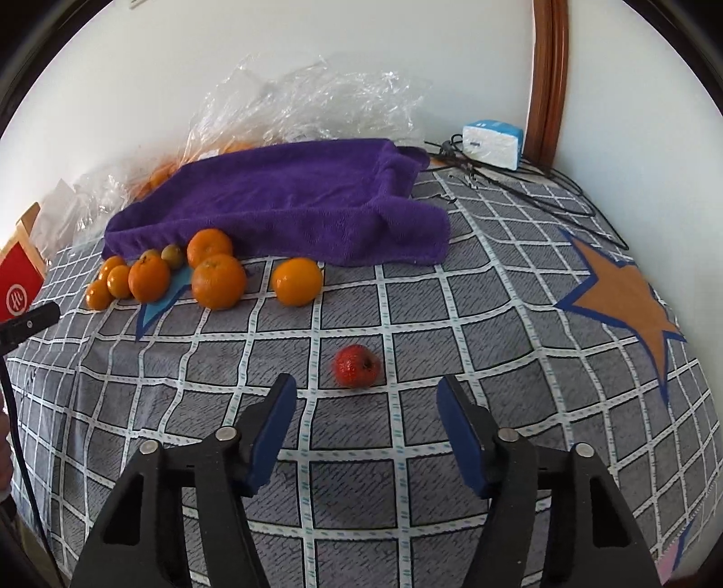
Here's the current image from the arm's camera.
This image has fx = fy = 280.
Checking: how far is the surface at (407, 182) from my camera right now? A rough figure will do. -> Somewhere near 10 in.
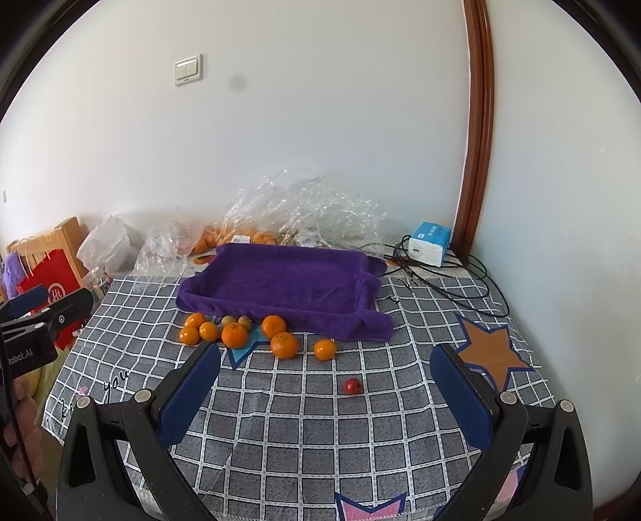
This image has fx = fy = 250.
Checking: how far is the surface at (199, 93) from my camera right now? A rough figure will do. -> Somewhere near 19 in.
